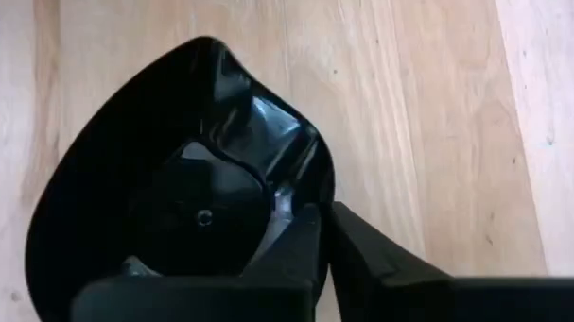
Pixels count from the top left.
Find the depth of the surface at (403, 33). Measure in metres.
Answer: 0.125 m
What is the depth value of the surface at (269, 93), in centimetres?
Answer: 11.5 cm
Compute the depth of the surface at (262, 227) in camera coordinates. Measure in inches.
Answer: 4.5 in
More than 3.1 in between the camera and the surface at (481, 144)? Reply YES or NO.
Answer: YES
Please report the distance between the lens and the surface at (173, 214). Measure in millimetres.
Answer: 112 mm
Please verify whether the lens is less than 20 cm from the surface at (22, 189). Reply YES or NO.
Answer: YES
